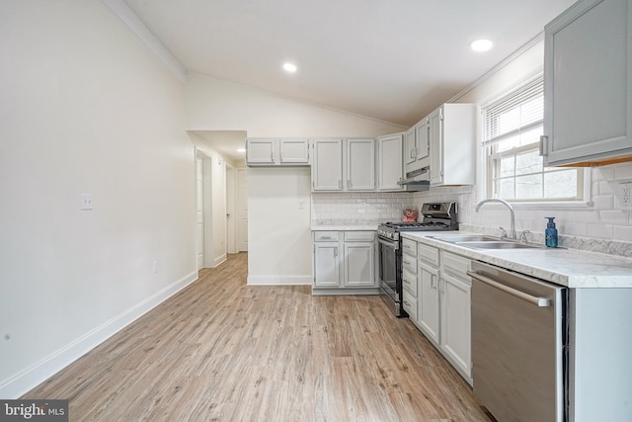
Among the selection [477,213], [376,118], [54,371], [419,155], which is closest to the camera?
[54,371]

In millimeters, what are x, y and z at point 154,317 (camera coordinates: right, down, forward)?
(-1703, 1125, 2951)

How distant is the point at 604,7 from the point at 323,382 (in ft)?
7.82

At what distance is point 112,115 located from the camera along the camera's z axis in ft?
8.46

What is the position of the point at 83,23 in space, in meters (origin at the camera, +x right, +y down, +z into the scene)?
(-1.88, -1.52, 2.27)

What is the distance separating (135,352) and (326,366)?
5.04ft

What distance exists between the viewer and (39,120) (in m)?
1.87

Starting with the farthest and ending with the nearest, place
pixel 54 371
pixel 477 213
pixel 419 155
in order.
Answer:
pixel 419 155
pixel 477 213
pixel 54 371

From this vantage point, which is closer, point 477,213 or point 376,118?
point 477,213

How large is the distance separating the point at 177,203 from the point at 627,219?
4274mm

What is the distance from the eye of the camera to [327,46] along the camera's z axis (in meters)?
2.65

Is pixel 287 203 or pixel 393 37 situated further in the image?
pixel 287 203

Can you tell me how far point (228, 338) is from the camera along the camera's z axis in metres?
2.48

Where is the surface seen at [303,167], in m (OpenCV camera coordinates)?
(-0.19, -0.65, 4.20)

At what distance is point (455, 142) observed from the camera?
2684 mm

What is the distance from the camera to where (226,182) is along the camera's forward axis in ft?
22.0

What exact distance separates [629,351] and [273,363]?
6.27 ft

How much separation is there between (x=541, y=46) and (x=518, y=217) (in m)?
1.20

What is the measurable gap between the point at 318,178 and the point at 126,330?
8.96ft

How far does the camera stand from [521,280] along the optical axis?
122 centimetres

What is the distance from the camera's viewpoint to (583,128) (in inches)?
50.1

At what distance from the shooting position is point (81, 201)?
221 centimetres

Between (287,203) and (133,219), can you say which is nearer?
(133,219)
